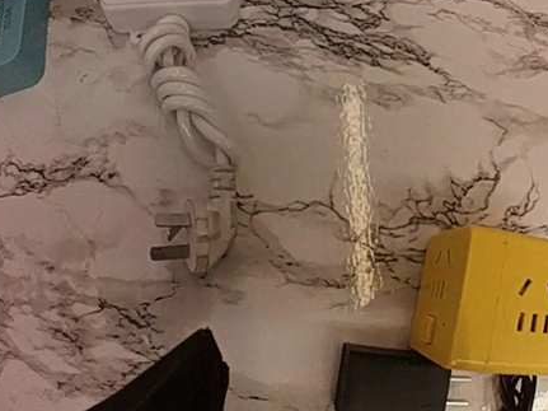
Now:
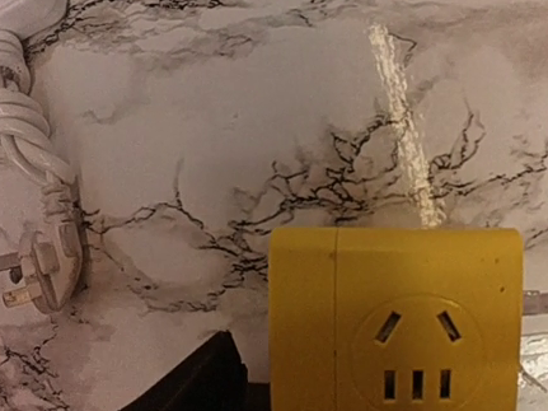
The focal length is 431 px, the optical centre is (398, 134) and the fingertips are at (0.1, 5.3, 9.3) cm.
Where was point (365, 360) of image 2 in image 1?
[511, 305]
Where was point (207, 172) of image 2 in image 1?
[359, 185]
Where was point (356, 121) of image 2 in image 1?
[466, 173]
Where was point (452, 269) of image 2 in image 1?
out of view
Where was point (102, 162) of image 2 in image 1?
[263, 157]
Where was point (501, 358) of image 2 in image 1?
out of view
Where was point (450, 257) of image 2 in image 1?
out of view
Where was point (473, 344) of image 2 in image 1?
out of view
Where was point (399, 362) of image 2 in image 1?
[527, 308]
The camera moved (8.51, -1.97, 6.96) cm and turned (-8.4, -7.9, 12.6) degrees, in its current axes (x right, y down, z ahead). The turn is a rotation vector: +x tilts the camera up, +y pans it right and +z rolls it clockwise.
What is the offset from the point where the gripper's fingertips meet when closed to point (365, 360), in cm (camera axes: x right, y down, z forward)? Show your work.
Same point in image 1: (511, 305)
Lens distortion: too large to triangulate
Depth: about 8.7 cm
Right of the camera: about -0.7 cm
Down from the camera: about 5.0 cm
From the fingertips = (right, down, depth) - fingertips = (-0.7, 5.0, 8.7) - (0.1, 5.3, 9.3) = (-0.8, -0.3, -0.6) cm
Between the fingers? yes
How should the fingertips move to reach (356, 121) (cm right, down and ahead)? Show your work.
Same point in image 1: (466, 173)
Lens distortion: small
Corrected for the turn = (466, 173) rotated by (8.4, 7.9, -12.6) degrees = (528, 87)
Disparity in x = 528 - 356 = 172 px
Pixels from centre = 528 - 398 = 130 px
Depth = (focal length * move right - pixels from centre * move ahead) / disparity = (431 * 8.51 - 130 * 6.96) / 172 = (3667.81 - 904.8) / 172 = 2763.01 / 172 = 16.1 cm
Right of the camera = (x - centre x) * depth / focal length = (356 - 398) * 16.1 / 431 = -1.6 cm
Down from the camera = (y - centre y) * depth / focal length = (121 - 134) * 16.1 / 431 = -0.5 cm
From the fingertips = (right, down, depth) - fingertips = (-1.6, -0.5, 16.1) - (0.1, 5.3, 9.3) = (-1.7, -5.8, 6.8) cm
Between the fingers? no
